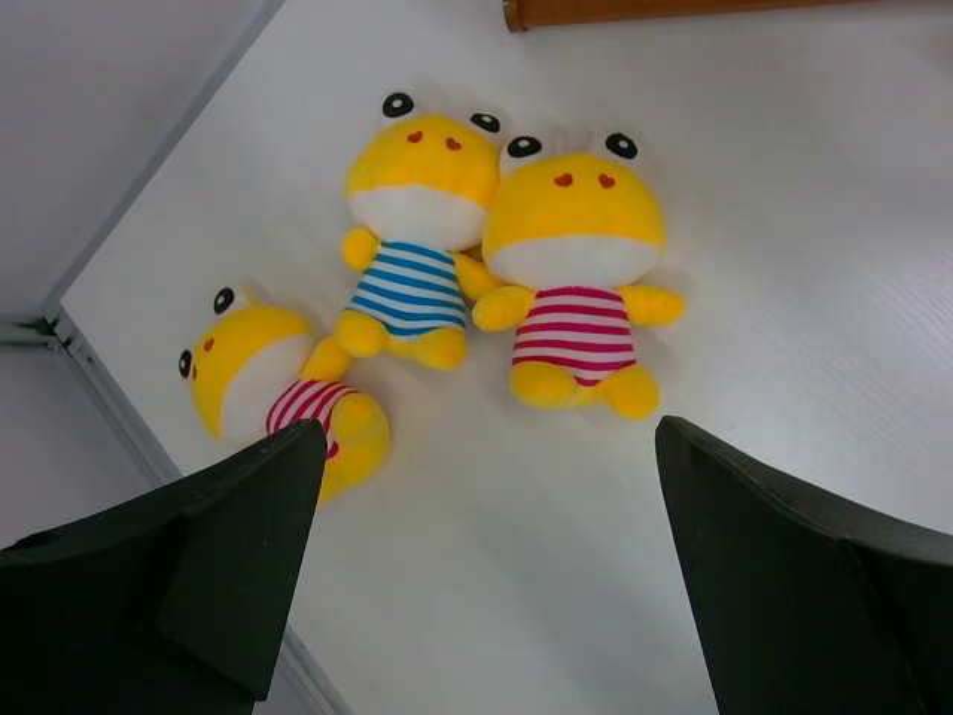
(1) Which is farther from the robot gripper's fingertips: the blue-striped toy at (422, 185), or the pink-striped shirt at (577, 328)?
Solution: the blue-striped toy
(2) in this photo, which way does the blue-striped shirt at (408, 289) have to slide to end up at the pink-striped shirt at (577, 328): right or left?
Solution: right
